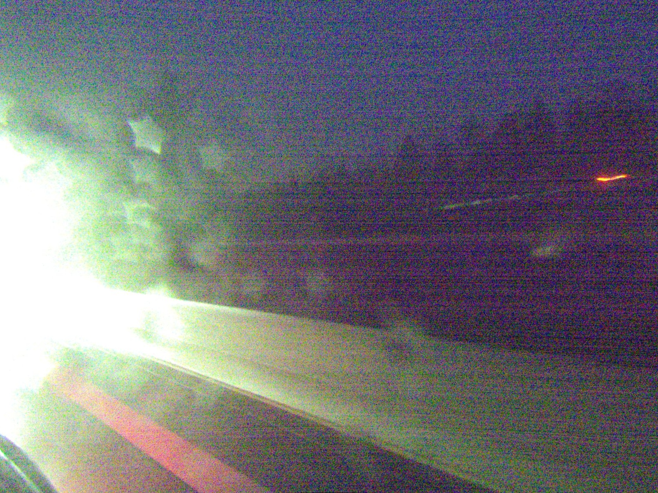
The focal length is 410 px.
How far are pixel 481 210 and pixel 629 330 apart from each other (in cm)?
4649

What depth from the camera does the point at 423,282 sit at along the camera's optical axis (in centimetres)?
401

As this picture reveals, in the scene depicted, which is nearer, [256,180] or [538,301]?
[256,180]

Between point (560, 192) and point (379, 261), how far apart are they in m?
41.2

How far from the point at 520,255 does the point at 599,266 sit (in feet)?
2.22

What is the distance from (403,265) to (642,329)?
7.40 ft

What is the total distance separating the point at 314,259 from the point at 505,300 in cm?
272

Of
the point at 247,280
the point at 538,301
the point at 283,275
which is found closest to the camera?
the point at 538,301

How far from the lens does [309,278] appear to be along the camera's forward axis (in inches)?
199

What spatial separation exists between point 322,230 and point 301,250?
414 mm

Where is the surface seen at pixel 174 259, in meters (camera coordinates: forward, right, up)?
(8.09, -3.02, -0.25)

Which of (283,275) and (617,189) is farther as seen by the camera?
(617,189)

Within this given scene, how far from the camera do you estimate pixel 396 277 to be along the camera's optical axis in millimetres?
4236

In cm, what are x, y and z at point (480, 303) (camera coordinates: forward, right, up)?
(336, 125, -45)

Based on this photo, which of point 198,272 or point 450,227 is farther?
point 198,272

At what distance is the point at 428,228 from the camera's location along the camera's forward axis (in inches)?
191

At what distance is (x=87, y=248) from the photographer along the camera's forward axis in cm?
1294

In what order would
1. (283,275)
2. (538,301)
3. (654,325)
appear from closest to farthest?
1. (654,325)
2. (538,301)
3. (283,275)

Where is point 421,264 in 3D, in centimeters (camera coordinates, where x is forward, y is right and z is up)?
(431, 98, -18)

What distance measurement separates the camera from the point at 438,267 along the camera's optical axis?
4157 mm

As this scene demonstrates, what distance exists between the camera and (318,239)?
6041 mm

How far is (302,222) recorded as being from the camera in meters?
6.35

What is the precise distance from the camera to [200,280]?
20.9 feet
